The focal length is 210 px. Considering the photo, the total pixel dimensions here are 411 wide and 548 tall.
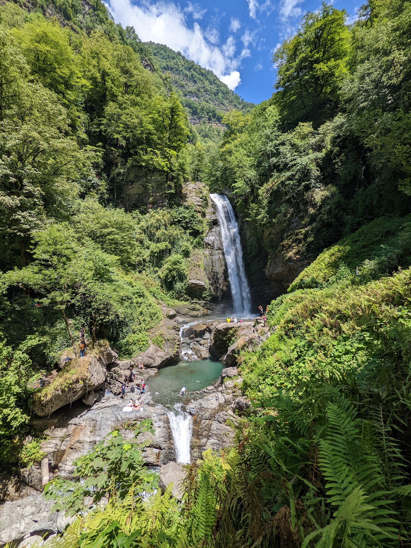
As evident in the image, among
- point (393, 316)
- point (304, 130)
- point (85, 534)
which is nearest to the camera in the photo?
point (85, 534)

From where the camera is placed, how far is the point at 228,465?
2268mm

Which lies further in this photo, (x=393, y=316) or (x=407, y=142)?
(x=407, y=142)

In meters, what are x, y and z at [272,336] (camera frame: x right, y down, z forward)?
(2.65, 2.46, 8.15)

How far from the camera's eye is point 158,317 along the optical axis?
16734 millimetres

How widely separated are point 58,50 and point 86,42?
421 inches

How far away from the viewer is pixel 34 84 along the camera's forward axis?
11.7 meters

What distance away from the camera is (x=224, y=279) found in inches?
898

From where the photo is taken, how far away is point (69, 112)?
18.5 metres

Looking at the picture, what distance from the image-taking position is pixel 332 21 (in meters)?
16.5

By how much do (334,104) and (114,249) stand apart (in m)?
22.1

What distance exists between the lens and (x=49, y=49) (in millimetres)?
17500

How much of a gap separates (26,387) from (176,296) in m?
14.6

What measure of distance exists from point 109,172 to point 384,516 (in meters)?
28.4

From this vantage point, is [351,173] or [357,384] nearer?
[357,384]

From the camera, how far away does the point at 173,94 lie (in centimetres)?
2322

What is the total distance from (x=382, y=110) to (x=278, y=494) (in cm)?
1425

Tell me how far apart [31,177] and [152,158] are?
15.4 meters

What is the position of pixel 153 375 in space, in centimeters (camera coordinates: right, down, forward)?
(-317, 622, 1266)

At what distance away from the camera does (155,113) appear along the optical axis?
77.0ft

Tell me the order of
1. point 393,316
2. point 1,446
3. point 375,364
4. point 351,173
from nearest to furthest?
point 375,364 < point 393,316 < point 1,446 < point 351,173

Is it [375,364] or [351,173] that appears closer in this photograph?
[375,364]

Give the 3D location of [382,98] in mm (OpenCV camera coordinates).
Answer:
(7823, -7778, 9117)
